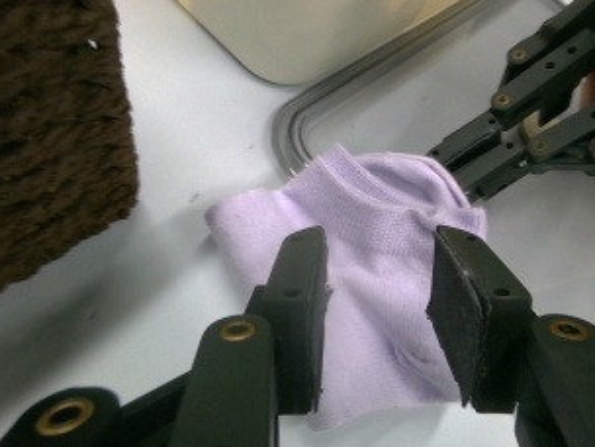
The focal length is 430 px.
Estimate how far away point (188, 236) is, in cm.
15.6
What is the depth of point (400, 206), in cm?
14.8
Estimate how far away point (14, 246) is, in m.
0.12
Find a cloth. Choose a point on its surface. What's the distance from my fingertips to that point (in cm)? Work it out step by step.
Where the fingertips would meet: at (378, 259), depth ≈ 11.2 cm
Cloth: at (380, 198), depth ≈ 15.0 cm
Forward = object depth - fingertip depth = 15.0 - 11.2 = 3.8 cm
Right of the fingertips ≈ 0.5 cm
Down from the fingertips ≈ -1.9 cm
Straight-line distance = sqrt(forward^2 + right^2 + down^2) = sqrt(3.8^2 + 0.5^2 + (-1.9)^2) = 4.3 cm
